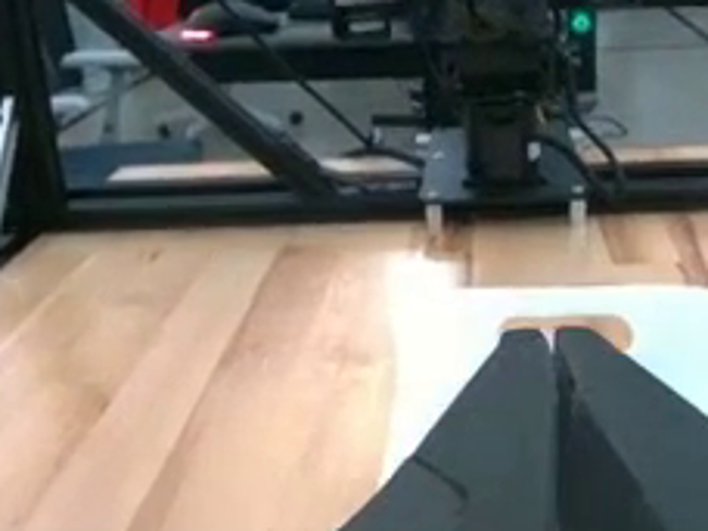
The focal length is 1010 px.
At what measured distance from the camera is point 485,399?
83 millimetres

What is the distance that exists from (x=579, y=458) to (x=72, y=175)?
0.836m

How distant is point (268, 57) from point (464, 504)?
122.7cm

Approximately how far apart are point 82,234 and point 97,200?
4.6cm

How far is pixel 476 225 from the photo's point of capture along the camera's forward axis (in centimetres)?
74.7

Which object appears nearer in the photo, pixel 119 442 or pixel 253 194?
pixel 119 442

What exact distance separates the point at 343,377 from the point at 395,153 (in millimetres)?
350

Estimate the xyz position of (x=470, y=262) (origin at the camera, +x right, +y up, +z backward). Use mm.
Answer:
(80, 3, -675)

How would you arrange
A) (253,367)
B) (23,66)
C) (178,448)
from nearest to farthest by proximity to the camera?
(178,448), (253,367), (23,66)

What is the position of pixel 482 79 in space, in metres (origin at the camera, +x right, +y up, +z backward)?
(0.096, 0.138, -0.731)

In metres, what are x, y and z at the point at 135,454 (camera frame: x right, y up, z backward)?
(-0.099, -0.087, -0.486)

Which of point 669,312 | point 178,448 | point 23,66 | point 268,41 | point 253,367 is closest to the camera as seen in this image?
point 669,312

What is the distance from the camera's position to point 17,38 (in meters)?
0.753

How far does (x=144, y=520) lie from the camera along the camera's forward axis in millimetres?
438

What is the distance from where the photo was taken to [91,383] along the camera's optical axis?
55.8 centimetres

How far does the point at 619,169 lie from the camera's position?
78.1cm

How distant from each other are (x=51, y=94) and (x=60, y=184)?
0.229 ft

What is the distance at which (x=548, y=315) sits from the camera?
1.391 ft

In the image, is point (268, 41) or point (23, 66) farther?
point (268, 41)

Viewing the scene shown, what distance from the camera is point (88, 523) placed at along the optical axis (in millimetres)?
440

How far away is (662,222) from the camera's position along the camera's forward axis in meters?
0.717

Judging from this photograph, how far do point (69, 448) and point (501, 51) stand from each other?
0.403 metres
